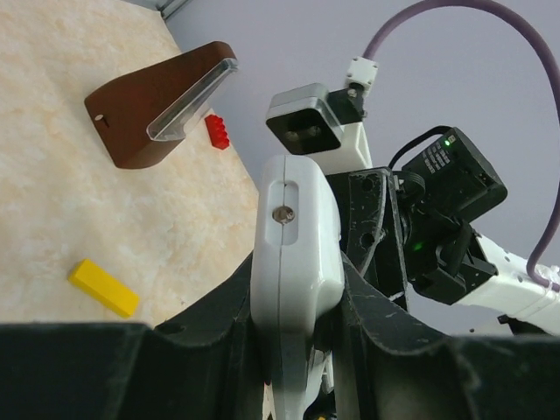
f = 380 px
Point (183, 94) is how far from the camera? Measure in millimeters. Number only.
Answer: 465
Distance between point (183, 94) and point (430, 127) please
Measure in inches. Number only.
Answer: 18.7
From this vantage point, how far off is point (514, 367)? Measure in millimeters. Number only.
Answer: 30
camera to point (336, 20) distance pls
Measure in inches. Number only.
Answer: 28.3
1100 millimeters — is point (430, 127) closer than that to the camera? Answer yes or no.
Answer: Yes
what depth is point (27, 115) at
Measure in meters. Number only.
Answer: 0.432
